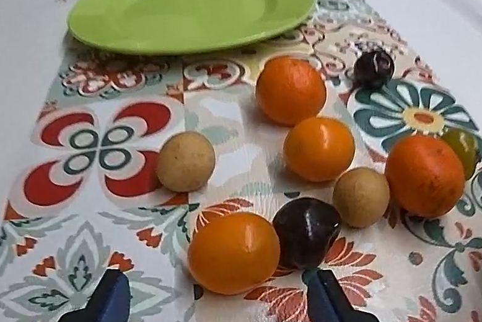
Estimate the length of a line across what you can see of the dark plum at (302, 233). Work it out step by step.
Real span ≈ 2.6 cm
Opposite edges: (278, 238), (341, 227)
Span in pixels = √((341 − 278)² + (238 − 227)²) = 64 px
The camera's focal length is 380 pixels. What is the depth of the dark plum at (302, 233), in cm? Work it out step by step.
Depth = focal length × real span ÷ span in pixels = 380 × 2.6 ÷ 64 = 15.4 cm
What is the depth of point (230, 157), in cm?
19.9
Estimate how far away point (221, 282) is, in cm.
13.6
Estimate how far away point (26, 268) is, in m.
0.157
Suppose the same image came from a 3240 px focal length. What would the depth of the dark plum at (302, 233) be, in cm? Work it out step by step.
Depth = focal length × real span ÷ span in pixels = 3240 × 2.6 ÷ 64 = 131.6 cm
